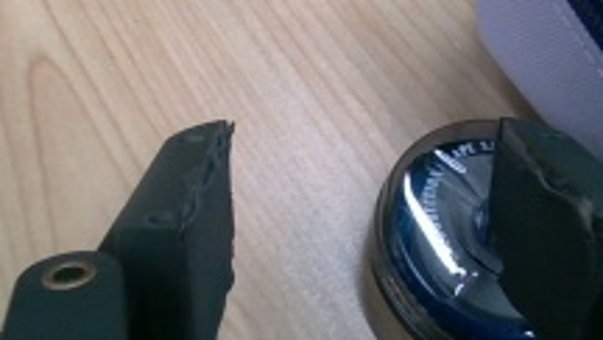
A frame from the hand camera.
<question>What's the camera's distance to the spot at (353, 238), in centimeters?</question>
<answer>Approx. 12.3 cm</answer>
<question>Estimate the camera's range to the spot at (15, 146). Report lengths in centimeters.</question>
<answer>Approx. 13.1 cm</answer>
<question>between the spot at (556, 101) and the spot at (104, 179) which is further from camera</question>
<answer>The spot at (104, 179)</answer>
<question>How big is the depth gap between the spot at (138, 124) and the spot at (570, 96), in centimeters?</question>
<answer>Approx. 4.7 cm</answer>
<question>What is the direct line distance between the spot at (138, 124) and the spot at (104, 179), in centimeters?</question>
<answer>Approx. 1.5 cm</answer>
<question>How far away from the viewer does the spot at (570, 324) sit, in centimeters?</question>
<answer>Approx. 7.4 cm</answer>
<question>Work out how far the spot at (556, 101) is from the spot at (570, 324). Report lengths in centimeters.</question>
<answer>Approx. 3.5 cm</answer>
<question>Can you measure the spot at (570, 96) to the spot at (15, 146), in centimeters?</question>
<answer>Approx. 11.0 cm</answer>
